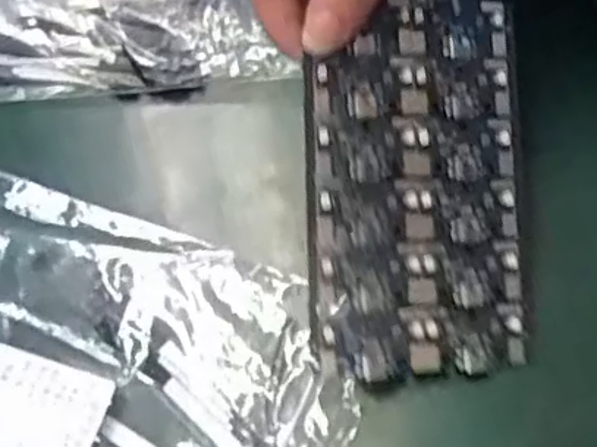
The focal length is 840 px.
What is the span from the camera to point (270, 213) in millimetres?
338

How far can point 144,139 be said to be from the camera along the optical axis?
14.12 inches

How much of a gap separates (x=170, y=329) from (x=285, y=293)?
1.72 inches

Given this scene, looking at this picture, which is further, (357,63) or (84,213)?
(84,213)

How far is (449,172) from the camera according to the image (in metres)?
0.300

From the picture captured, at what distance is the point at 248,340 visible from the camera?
12.08 inches

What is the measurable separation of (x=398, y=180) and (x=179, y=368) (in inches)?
4.03

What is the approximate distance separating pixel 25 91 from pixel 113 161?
0.055 meters

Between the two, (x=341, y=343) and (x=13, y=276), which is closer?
(x=341, y=343)

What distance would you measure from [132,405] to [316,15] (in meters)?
0.150

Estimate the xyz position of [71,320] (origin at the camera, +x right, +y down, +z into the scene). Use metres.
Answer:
(-0.081, 0.035, 0.326)

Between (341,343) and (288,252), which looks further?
(288,252)

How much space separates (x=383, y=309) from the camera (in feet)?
0.959

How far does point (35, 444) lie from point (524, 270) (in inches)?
7.09

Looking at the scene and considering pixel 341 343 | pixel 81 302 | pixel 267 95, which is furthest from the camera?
pixel 267 95

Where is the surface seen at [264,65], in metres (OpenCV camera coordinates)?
(-0.014, -0.066, 0.353)

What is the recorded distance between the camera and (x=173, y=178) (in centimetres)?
34.9

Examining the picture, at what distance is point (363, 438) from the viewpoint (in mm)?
296

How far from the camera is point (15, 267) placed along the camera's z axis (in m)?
0.339

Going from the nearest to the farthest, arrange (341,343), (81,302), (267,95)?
1. (341,343)
2. (81,302)
3. (267,95)

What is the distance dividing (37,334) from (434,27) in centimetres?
18.2

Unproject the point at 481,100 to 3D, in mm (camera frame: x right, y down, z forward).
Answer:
(67, -45, 302)

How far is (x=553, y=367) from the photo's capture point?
0.293 metres
